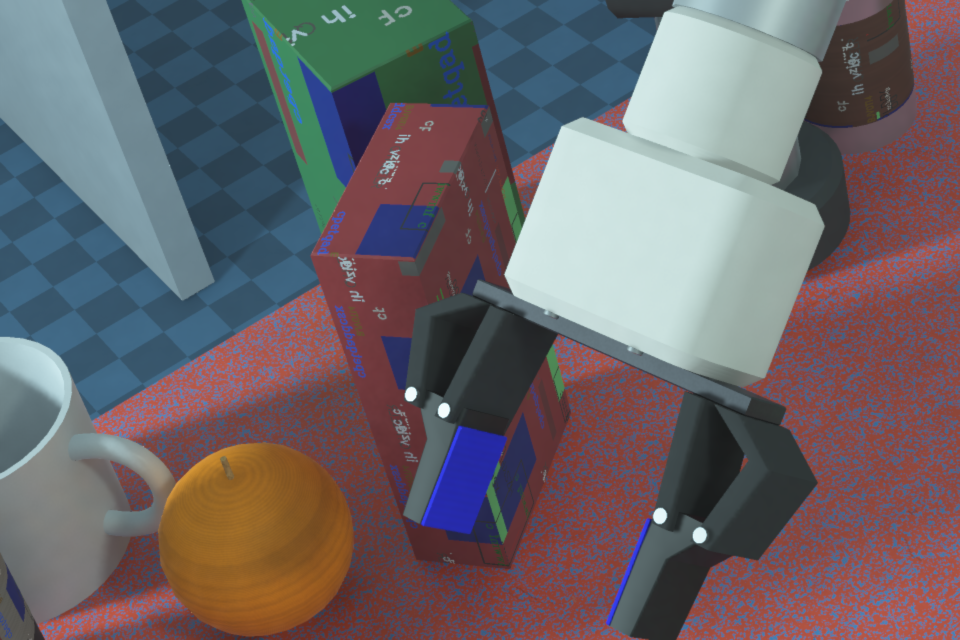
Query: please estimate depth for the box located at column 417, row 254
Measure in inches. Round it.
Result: 32
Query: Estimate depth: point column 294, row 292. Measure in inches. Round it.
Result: 96
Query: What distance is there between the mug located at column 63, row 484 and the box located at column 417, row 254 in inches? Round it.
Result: 8
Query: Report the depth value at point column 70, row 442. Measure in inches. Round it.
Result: 36
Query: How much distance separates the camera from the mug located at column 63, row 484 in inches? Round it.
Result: 36
